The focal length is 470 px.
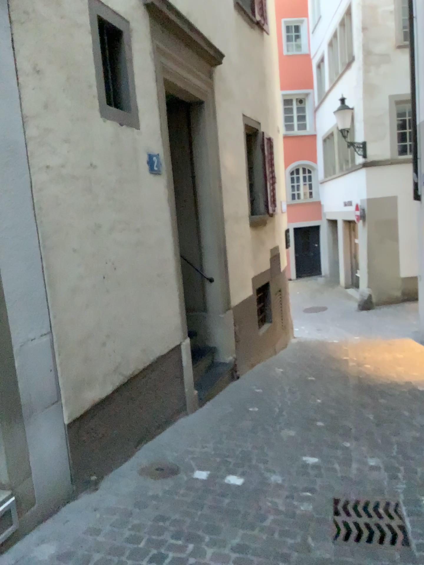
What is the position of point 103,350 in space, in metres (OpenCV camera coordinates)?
(-0.69, 0.48, 3.02)

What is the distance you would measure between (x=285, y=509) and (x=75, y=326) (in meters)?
1.58

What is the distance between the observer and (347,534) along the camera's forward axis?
238 centimetres

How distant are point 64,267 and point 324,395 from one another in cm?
321

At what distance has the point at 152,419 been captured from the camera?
11.9 ft

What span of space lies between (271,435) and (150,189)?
2.18 meters

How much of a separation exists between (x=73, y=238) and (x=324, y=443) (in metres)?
2.39

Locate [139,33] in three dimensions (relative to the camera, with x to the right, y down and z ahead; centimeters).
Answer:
(-57, -193, 372)

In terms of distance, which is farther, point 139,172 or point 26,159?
point 139,172

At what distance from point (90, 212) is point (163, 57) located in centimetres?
194

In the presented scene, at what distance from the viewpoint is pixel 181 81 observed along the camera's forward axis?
451 cm

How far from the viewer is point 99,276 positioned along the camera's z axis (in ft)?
9.84

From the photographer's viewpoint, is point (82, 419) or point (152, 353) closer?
point (82, 419)

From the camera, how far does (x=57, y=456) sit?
2.56m

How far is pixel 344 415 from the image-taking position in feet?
13.8

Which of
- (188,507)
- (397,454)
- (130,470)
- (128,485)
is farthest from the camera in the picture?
(397,454)

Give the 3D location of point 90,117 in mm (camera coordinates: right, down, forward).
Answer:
(-778, -1029, 3021)

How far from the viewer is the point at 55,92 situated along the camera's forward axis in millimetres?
2680

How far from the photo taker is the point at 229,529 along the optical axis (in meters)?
2.42

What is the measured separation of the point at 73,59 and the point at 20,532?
104 inches

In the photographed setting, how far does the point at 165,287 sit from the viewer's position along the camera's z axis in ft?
12.7

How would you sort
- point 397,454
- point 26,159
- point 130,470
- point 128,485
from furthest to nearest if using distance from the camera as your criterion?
point 397,454 > point 130,470 > point 128,485 > point 26,159
